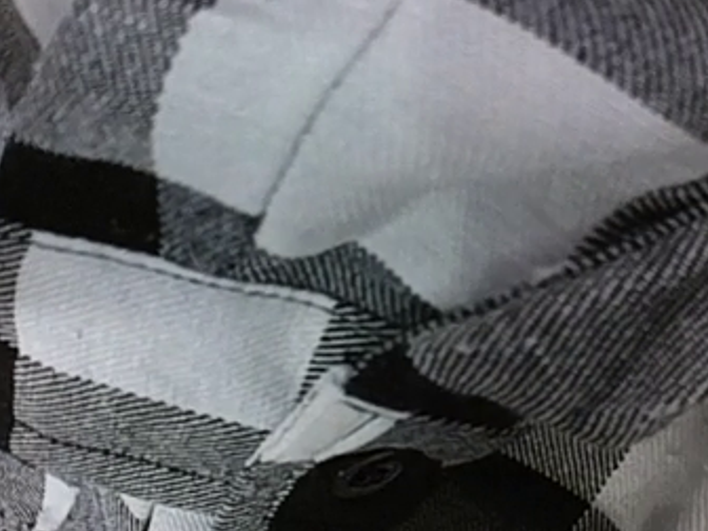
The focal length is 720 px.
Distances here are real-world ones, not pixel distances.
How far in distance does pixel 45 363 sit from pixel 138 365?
0.52 inches

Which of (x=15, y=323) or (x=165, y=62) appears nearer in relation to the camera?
(x=165, y=62)

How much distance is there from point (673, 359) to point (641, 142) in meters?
0.021

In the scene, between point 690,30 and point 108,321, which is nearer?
point 690,30

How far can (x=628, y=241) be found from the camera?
6.7 centimetres

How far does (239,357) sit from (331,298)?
15 mm

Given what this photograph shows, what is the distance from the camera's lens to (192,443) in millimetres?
95

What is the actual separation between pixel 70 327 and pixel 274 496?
0.040 m

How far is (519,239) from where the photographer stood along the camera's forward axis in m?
0.074

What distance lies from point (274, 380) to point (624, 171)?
50 mm

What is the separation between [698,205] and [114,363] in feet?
0.234

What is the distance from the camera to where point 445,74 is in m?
0.064

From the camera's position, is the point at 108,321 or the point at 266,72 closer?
the point at 266,72

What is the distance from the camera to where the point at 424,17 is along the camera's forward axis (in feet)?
0.202

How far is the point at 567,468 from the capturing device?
0.102 m

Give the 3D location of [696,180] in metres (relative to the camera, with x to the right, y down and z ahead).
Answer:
(0.033, -0.008, 0.064)

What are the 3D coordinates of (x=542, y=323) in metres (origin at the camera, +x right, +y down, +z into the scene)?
(0.018, 0.006, 0.067)

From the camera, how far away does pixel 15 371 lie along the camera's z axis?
0.298 feet

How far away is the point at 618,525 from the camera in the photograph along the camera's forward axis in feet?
0.316

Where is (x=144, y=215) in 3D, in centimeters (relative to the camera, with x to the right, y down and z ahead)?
(-2.4, -0.5, 8.0)

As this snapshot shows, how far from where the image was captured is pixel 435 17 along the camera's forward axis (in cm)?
6.1
